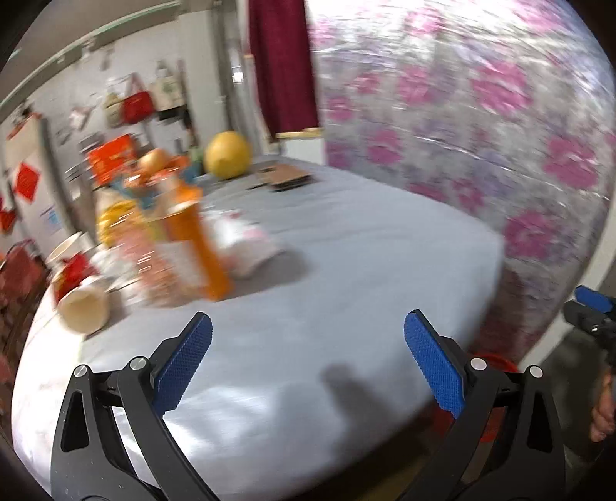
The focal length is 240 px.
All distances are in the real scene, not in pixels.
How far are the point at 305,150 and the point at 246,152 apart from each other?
1.466ft

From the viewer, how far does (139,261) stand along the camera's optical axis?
0.692ft

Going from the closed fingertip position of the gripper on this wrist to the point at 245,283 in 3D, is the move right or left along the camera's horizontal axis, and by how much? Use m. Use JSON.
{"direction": "left", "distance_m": 0.067}

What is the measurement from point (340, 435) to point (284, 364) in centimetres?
7.0

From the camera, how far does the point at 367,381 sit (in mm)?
144

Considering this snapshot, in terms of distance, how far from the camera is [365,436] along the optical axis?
0.372 ft

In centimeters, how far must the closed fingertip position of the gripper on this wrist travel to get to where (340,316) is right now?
7.5

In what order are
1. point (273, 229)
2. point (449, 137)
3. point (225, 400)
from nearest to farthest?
point (225, 400) → point (273, 229) → point (449, 137)

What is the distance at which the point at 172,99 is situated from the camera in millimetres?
1672

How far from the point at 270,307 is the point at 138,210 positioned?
0.42 m

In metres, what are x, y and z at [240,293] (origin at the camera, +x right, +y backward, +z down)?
(-0.070, -0.235, 0.048)

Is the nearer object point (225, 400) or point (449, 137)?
point (225, 400)

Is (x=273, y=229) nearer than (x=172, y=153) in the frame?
Yes

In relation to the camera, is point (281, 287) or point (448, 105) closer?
point (281, 287)

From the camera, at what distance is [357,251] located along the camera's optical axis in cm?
26.6

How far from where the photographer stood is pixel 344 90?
0.57 m

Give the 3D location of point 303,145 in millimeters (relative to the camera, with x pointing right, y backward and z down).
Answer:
(-22, -967, -444)

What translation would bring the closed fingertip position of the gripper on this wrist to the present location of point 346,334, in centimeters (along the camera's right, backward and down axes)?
(3.1, -4.9, 3.5)

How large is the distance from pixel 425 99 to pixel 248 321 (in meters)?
0.53

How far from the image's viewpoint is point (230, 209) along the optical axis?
420mm

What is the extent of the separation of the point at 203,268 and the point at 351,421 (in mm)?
178

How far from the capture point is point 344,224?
31.9 centimetres

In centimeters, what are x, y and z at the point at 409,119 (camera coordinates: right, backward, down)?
(23.3, -45.5, -29.5)

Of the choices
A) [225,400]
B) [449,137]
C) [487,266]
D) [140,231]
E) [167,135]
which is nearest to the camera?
[225,400]

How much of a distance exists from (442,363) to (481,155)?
1.482 ft

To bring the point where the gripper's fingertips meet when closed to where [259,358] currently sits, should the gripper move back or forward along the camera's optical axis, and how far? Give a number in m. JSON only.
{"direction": "forward", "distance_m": 0.040}

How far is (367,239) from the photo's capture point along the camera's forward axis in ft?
0.93
